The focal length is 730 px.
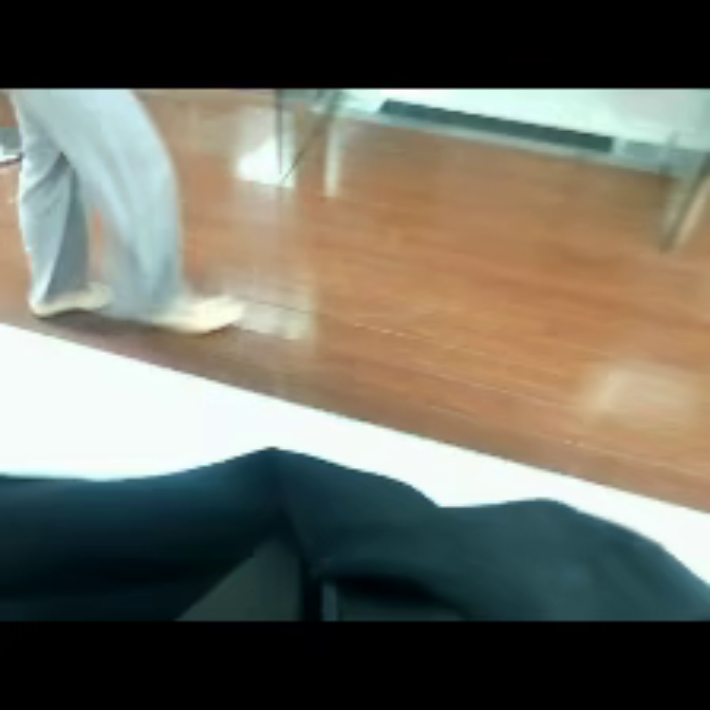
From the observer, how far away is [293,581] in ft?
0.499

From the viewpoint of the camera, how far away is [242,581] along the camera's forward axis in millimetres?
149
